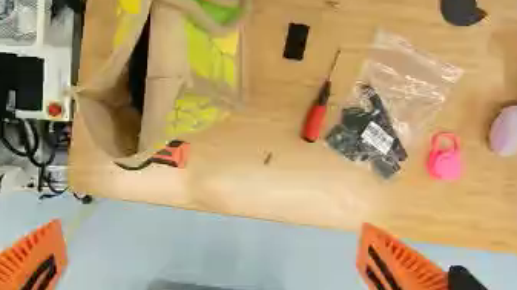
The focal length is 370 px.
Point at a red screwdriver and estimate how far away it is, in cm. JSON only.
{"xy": [316, 112], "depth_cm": 61.8}
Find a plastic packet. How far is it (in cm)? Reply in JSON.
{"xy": [402, 86], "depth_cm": 63.2}
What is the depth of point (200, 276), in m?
1.35
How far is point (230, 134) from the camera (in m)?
0.65
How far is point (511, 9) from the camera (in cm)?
62.2
